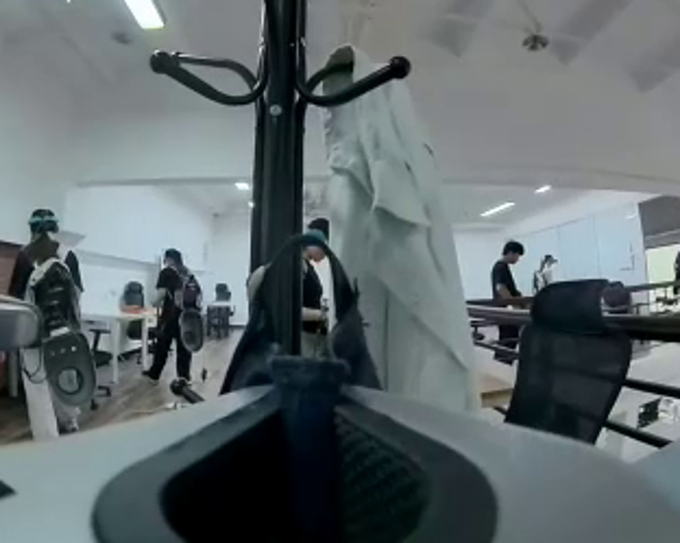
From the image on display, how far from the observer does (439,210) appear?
0.38 m

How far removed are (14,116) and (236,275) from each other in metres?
3.26

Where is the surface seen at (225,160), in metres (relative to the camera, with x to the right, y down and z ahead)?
(-1.063, -1.030, 2.814)

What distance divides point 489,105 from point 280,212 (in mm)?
3591

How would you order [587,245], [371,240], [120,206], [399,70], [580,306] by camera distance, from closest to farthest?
[399,70] < [371,240] < [580,306] < [120,206] < [587,245]

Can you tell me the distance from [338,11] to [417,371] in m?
2.92

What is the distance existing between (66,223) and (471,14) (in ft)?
14.79

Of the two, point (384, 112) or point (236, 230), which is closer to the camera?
point (384, 112)

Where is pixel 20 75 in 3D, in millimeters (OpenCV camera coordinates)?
(-2824, -1667, 1784)

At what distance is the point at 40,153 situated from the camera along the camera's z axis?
2.25 meters

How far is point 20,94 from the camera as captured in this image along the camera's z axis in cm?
185.5

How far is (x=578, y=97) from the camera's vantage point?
2.98 meters

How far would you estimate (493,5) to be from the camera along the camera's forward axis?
2.18 m

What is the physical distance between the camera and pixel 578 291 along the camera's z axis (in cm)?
95.4

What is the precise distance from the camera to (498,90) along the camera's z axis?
3022 millimetres

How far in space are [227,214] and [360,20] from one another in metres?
3.05

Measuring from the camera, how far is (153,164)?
2.76 m

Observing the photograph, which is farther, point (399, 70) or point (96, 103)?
point (96, 103)

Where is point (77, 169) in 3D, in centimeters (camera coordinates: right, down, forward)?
(-274.9, -101.2, 269.0)

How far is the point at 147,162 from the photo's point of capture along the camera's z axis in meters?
2.75

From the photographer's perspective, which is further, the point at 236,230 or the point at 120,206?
the point at 236,230

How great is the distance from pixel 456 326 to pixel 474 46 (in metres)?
3.48

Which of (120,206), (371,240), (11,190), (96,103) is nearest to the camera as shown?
(371,240)
